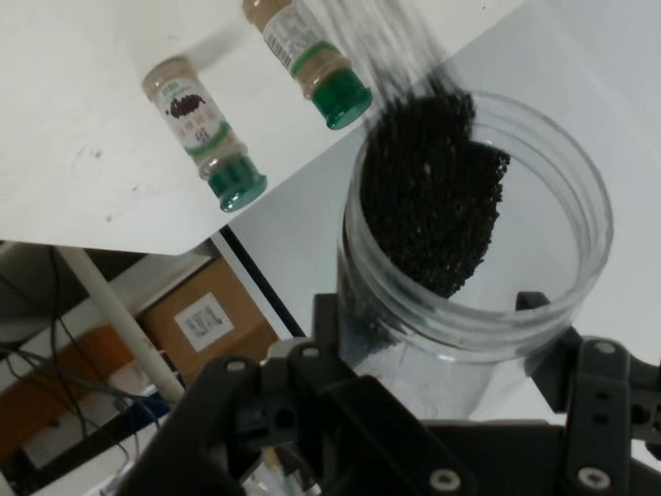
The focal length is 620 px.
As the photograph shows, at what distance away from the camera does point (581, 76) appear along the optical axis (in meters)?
0.989

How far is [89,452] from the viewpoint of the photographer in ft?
4.411

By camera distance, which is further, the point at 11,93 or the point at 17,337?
the point at 17,337

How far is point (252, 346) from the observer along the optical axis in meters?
1.386

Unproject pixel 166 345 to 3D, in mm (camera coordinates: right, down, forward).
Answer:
(-373, 223, 1422)

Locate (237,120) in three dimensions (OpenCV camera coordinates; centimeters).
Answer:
(-8.6, -11.7, 57.3)

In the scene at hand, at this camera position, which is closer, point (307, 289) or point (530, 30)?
point (530, 30)

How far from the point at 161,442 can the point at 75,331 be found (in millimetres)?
1253

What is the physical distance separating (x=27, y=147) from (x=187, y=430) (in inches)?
13.69

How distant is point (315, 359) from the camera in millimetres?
142

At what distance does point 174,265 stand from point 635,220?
82.7 cm

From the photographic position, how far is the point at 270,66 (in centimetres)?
51.8

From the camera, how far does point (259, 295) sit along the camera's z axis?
105.0 centimetres

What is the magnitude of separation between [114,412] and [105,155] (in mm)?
962

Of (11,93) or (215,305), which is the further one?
(215,305)

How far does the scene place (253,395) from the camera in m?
0.138

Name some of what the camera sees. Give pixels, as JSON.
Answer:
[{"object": "dark grains", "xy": [434, 196]}, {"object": "jar", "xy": [485, 269]}]

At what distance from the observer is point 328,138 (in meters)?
0.812
